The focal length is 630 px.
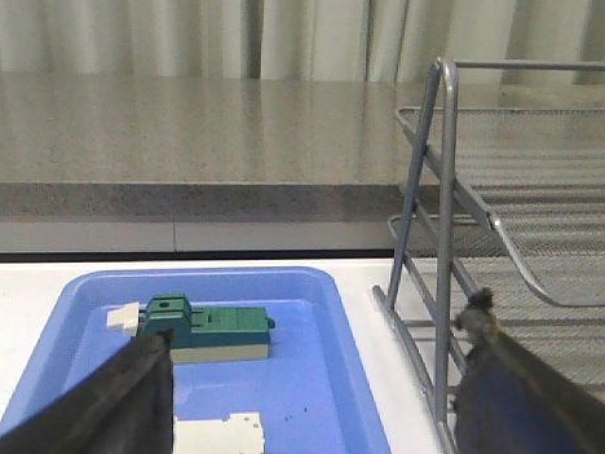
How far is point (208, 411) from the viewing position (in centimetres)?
49.3

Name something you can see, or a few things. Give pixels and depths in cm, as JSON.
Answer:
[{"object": "blue tray", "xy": [347, 373], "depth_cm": 50.1}, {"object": "green block", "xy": [212, 327], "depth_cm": 54.5}]

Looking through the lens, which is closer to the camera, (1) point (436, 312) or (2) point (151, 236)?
(1) point (436, 312)

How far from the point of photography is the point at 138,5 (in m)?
1.169

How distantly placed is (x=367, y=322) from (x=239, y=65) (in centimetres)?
72.6

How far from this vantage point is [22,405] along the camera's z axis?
1.500ft

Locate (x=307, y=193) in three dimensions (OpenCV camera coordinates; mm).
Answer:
(5, -38, 708)

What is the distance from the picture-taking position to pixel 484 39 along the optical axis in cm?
124.9

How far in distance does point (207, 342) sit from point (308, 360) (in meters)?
0.089

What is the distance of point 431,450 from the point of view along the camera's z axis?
18.36 inches

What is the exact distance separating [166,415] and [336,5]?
1164 mm

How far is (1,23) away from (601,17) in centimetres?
112.3

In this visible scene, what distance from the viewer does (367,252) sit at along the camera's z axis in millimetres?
754

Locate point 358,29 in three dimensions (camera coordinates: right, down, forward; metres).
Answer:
(0.107, -0.375, 1.201)

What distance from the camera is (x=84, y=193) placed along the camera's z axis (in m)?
0.687

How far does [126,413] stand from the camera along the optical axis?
9.1cm

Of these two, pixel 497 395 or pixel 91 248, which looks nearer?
pixel 497 395

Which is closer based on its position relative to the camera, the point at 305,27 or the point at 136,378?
the point at 136,378
